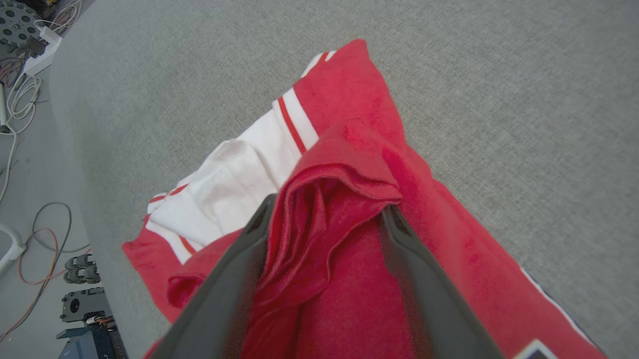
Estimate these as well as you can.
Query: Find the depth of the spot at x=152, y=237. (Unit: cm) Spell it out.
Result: sixteen centimetres
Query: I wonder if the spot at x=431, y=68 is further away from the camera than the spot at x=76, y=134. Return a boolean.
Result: false
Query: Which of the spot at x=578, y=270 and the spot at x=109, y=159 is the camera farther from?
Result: the spot at x=109, y=159
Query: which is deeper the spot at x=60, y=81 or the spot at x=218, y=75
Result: the spot at x=60, y=81
